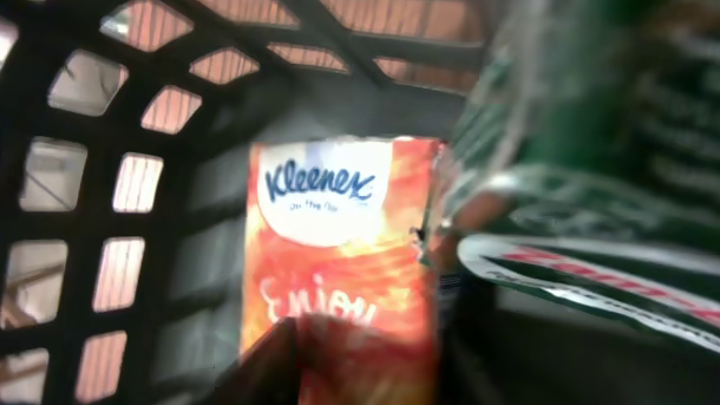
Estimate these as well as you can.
<question>From where the camera stands, is the orange Kleenex tissue pack at column 342, row 250 or the dark basket at column 95, row 203 closer?</question>
<answer>the orange Kleenex tissue pack</answer>
<question>Distance of the point at column 420, row 339 from the lens, in cm?</question>
<answer>roughly 7.4 cm</answer>
<question>What's the depth to the point at column 60, row 217, in cm?</question>
<answer>roughly 11.6 cm</answer>
<question>I'm checking: the point at column 573, row 331 further than 20 cm from the camera?</question>
<answer>nope</answer>
<question>What distance is there between the dark basket at column 95, row 203 and the orange Kleenex tissue pack at column 342, row 250, in cm?</question>
<answer>roughly 9.1 cm</answer>
